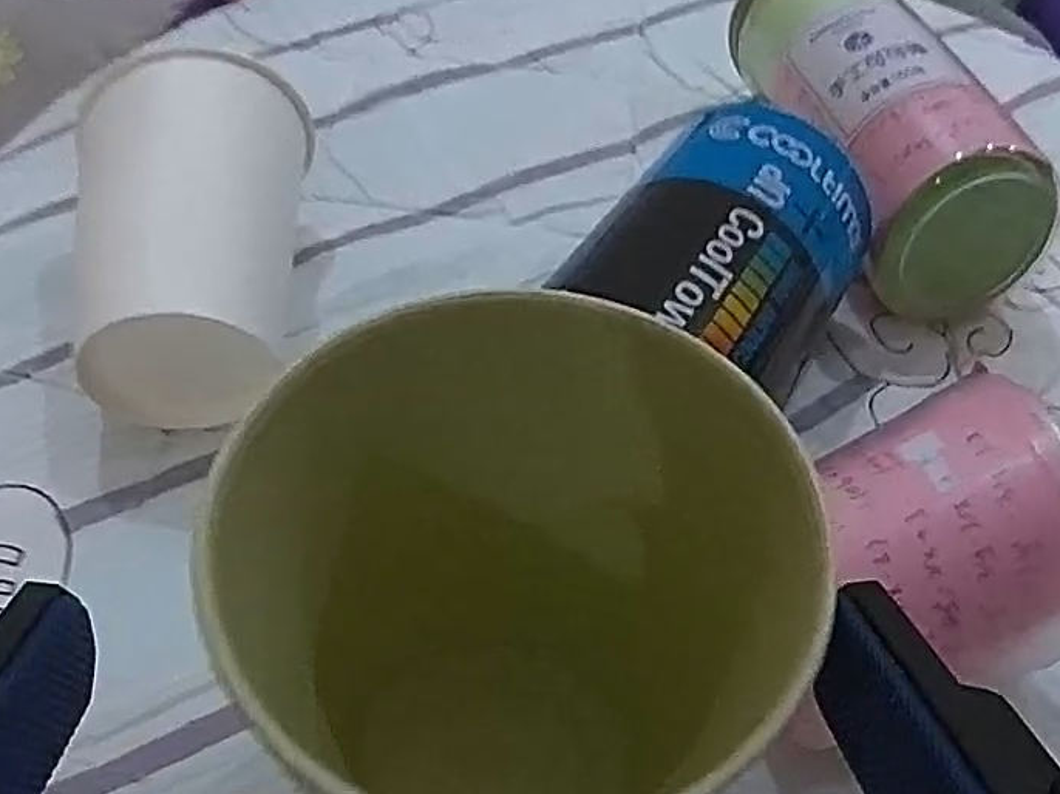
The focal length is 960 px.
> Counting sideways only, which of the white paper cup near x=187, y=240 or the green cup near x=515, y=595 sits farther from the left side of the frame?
the green cup
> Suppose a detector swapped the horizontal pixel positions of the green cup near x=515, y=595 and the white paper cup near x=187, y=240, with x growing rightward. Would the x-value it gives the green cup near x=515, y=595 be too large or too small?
too small
